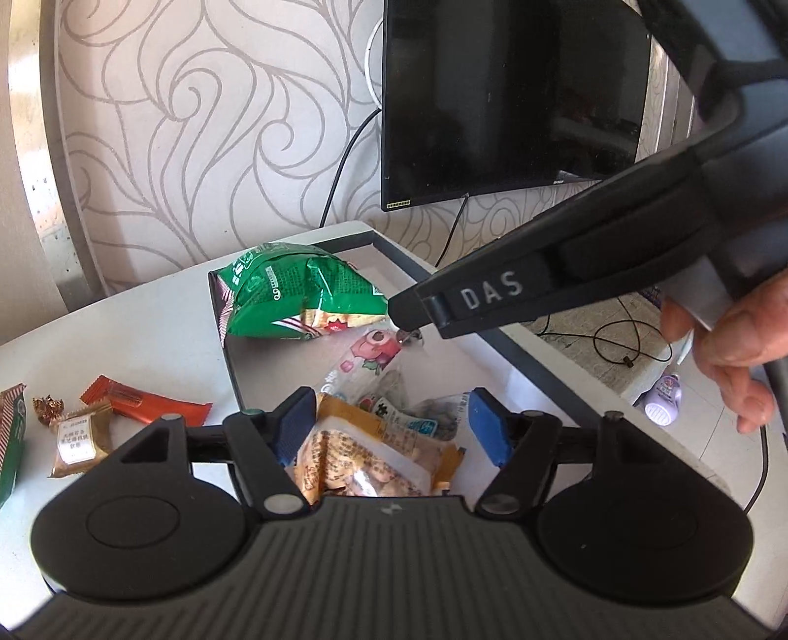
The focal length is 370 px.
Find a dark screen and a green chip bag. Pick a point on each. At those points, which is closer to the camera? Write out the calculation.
Dark screen: at (508, 99), depth ≈ 55.2 cm
Green chip bag: at (296, 296), depth ≈ 24.5 cm
Depths: 24.5 < 55.2
Closer to the camera: green chip bag
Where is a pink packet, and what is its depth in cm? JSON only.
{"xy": [370, 352], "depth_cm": 23.0}
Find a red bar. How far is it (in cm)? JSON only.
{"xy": [148, 401], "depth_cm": 21.5}
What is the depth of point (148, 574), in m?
0.035
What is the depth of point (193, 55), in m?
0.345
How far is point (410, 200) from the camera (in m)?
0.565
